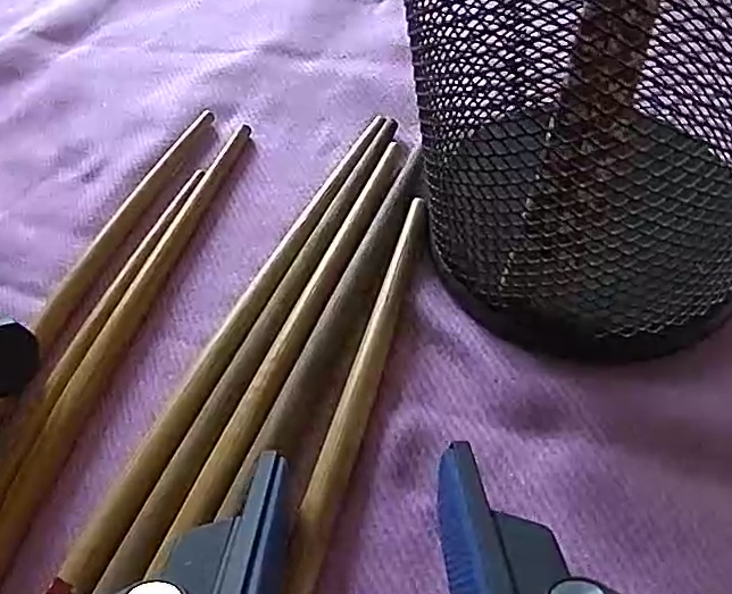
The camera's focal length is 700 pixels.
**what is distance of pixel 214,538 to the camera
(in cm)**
9.5

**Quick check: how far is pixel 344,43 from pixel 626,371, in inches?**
5.9

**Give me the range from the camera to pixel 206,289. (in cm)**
16.7

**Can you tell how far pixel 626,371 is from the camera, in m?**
0.135

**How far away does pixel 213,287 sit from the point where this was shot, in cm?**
16.7

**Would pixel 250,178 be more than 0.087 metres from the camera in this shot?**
yes

